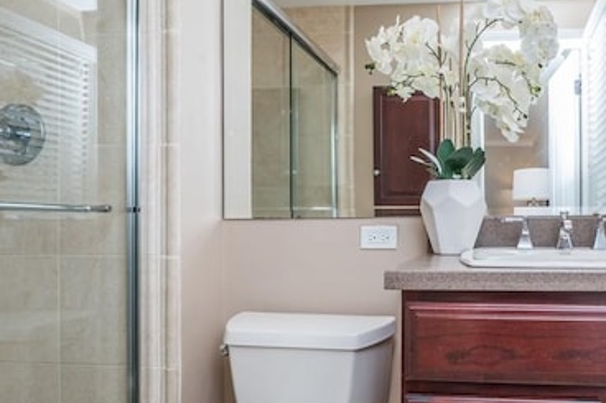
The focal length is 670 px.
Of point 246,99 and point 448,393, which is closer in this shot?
point 448,393

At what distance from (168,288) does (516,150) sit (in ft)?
3.50

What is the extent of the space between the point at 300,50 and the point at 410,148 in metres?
0.48

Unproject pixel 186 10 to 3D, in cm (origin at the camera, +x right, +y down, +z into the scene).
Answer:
(-33, -54, 187)

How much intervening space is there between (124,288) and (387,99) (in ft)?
3.11

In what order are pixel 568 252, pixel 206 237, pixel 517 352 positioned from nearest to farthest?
pixel 517 352 → pixel 568 252 → pixel 206 237

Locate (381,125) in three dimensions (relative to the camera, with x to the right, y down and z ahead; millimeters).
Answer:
(240, -233, 2031)

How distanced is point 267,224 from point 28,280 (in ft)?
2.31

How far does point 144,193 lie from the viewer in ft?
6.01

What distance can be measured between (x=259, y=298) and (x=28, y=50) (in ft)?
3.21

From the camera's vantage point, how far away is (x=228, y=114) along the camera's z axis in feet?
7.04

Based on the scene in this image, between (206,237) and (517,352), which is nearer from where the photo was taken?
(517,352)

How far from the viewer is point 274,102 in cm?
213

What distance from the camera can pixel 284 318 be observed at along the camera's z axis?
6.18ft

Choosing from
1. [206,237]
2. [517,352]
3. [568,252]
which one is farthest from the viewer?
[206,237]

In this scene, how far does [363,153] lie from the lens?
205 cm

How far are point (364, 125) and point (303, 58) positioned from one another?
30cm

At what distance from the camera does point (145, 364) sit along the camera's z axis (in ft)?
6.04

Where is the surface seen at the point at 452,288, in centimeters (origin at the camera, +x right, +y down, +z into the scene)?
(28, 16, 123)

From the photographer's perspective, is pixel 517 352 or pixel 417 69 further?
pixel 417 69

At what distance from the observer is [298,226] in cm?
208

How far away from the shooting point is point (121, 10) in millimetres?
1833

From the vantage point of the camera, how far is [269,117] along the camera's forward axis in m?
2.14
